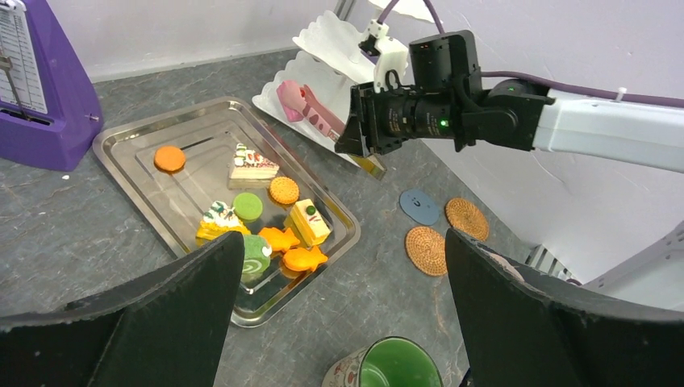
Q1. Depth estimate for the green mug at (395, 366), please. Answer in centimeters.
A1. 42.0 centimetres

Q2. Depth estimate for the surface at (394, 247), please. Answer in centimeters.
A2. 60.2 centimetres

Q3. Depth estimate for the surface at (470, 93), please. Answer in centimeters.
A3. 38.3 centimetres

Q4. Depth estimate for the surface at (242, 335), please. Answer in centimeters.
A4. 42.0 centimetres

